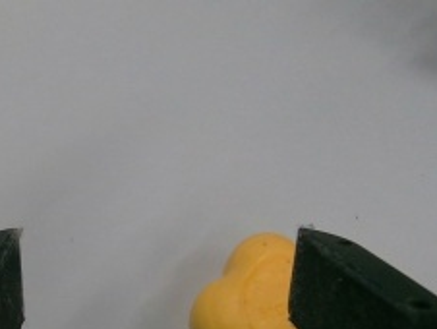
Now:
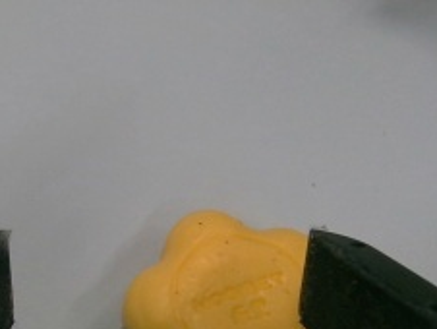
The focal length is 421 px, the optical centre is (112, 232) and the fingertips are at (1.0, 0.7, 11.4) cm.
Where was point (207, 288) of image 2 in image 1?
[272, 299]
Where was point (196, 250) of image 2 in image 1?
[261, 266]
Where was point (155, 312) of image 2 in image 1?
[225, 317]
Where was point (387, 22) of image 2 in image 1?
[421, 71]
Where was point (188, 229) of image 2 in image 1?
[252, 248]
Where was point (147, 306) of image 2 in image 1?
[217, 312]
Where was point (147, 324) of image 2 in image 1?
[217, 327]
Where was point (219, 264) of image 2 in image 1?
[282, 279]
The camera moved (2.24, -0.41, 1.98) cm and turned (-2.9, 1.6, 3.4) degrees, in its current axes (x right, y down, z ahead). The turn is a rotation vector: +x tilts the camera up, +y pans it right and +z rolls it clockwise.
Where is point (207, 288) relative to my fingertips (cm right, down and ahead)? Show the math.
Match in image 1: (272, 299)
Lens distortion: small
Without the rotation = (272, 299) rotated by (2.9, -1.6, -3.4) degrees = (261, 268)
Disparity in x = 261 - 207 = 54 px
Pixels from centre = 261 - 112 = 149 px
Depth = (focal length * move right - pixels from centre * move ahead) / disparity = (421 * 2.24 - 149 * 1.98) / 54 = (943.04 - 295.02) / 54 = 648.02 / 54 = 12.0 cm
Right of the camera = (x - centre x) * depth / focal length = (207 - 112) * 12.0 / 421 = 2.7 cm
Down from the camera = (y - centre y) * depth / focal length = (288 - 232) * 12.0 / 421 = 1.6 cm
From the fingertips = (right, down, depth) - fingertips = (2.7, 1.6, 12.0) - (1.0, 0.7, 11.4) = (1.7, 0.9, 0.6) cm
Between the fingers? maybe
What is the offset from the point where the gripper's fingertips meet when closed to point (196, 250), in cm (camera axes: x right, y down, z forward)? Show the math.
Match in image 1: (261, 266)
Lens distortion: small
Without the rotation = (261, 266) rotated by (2.9, -1.6, -3.4) degrees = (249, 236)
Disparity in x = 249 - 196 = 53 px
Pixels from centre = 249 - 112 = 137 px
Depth = (focal length * move right - pixels from centre * move ahead) / disparity = (421 * 2.24 - 137 * 1.98) / 53 = (943.04 - 271.26) / 53 = 671.78 / 53 = 12.7 cm
Right of the camera = (x - centre x) * depth / focal length = (196 - 112) * 12.7 / 421 = 2.5 cm
Down from the camera = (y - centre y) * depth / focal length = (250 - 232) * 12.7 / 421 = 0.5 cm
From the fingertips = (right, down, depth) - fingertips = (2.5, 0.5, 12.7) - (1.0, 0.7, 11.4) = (1.5, -0.2, 1.3) cm
Between the fingers? maybe
